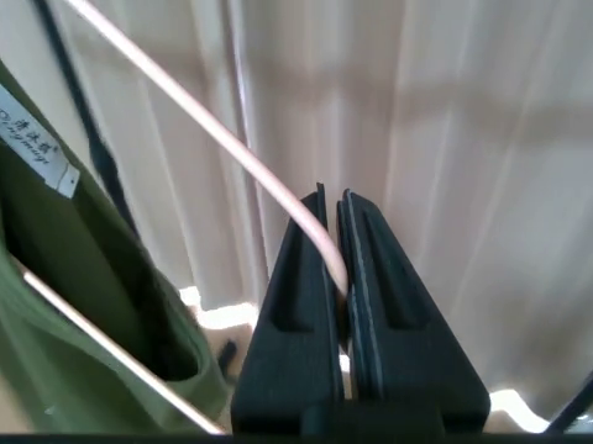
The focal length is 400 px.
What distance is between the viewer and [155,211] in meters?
0.973

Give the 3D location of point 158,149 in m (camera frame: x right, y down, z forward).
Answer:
(-0.279, -0.146, 0.814)

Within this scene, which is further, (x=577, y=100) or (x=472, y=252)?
(x=472, y=252)

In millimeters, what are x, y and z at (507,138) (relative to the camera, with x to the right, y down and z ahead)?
(303, -120, 565)

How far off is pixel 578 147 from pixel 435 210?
22.4 cm

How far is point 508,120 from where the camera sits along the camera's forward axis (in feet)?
1.794

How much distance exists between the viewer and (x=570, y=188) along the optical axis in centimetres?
58.8

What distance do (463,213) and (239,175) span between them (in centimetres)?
42.5

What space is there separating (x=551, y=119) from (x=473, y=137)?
0.100 m

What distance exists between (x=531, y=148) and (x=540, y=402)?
2.061 ft

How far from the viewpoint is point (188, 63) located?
64.4cm

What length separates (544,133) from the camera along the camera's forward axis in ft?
1.786

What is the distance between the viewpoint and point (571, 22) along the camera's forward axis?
44.3 centimetres

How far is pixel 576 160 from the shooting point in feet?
1.828

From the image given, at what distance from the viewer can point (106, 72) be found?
0.706 m

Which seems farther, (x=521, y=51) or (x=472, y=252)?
(x=472, y=252)

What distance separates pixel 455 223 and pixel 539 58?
294 mm

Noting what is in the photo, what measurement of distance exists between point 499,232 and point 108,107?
756 mm

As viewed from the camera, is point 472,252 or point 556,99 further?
point 472,252

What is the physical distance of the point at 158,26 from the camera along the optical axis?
61.2cm

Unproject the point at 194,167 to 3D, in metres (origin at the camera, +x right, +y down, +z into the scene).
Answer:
(-0.207, -0.111, 0.814)
